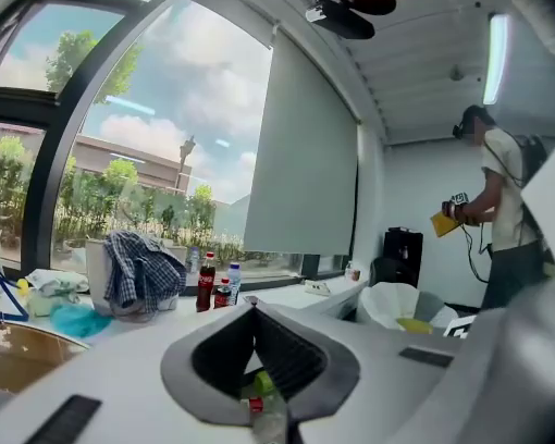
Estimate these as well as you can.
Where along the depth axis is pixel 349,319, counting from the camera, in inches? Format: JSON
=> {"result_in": 53.0}
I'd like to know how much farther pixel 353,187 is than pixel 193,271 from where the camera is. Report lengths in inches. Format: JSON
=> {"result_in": 40.7}
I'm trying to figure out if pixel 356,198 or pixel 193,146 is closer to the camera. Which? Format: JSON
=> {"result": "pixel 193,146"}
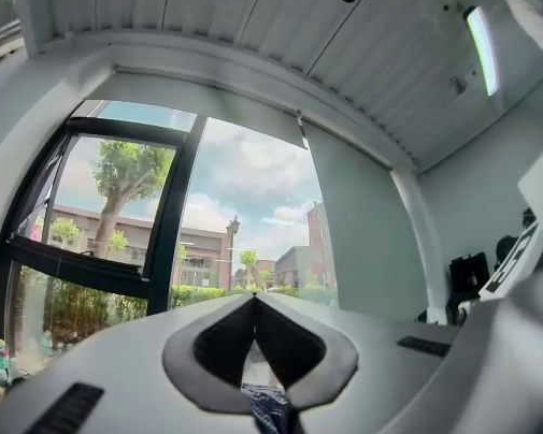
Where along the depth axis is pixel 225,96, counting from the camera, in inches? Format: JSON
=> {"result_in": 41.6}
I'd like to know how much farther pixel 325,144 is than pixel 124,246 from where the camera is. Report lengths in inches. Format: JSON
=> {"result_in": 34.8}
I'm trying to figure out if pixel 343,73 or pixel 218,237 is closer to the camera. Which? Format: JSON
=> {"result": "pixel 218,237"}
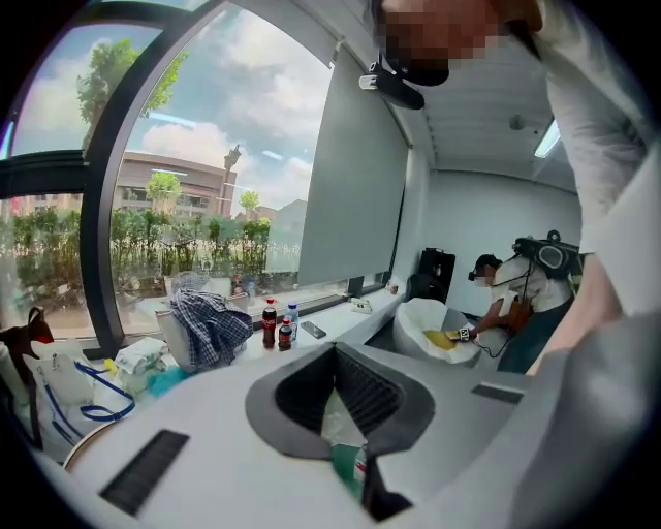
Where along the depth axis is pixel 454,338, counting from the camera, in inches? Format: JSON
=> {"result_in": 42.8}
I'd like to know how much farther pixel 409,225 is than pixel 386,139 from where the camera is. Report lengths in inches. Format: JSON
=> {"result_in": 26.4}
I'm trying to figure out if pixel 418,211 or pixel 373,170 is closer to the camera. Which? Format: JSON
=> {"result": "pixel 373,170"}
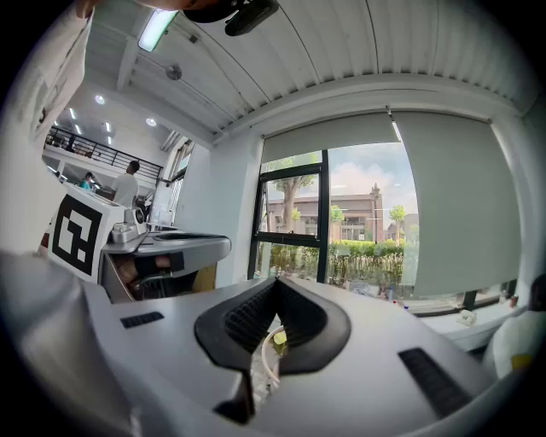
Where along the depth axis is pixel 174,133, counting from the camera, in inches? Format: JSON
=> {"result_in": 154.5}
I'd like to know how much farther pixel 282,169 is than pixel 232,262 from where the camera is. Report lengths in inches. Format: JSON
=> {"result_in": 8.9}
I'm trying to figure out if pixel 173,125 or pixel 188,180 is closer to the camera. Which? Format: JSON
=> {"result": "pixel 173,125"}
